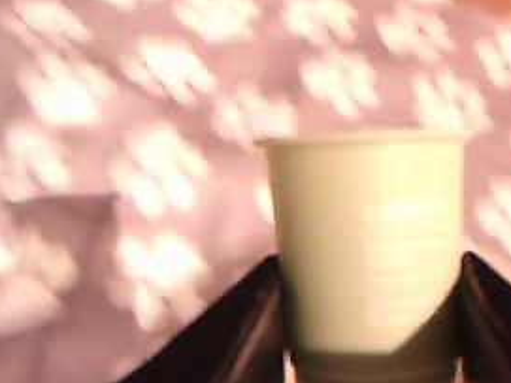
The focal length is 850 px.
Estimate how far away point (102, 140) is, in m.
0.309
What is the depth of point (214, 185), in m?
0.304
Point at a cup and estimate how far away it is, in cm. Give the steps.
Pixel: (368, 202)
Opposite edges: (283, 276), (459, 261)
Size in pixels = sqrt((459 - 283)^2 + (276 - 261)^2) = 177 px
Real size ≈ 2.5 cm
Depth = focal length * real size / size in pixels = 850 * 2.5 / 177 = 12.0 cm
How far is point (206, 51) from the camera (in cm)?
35.0
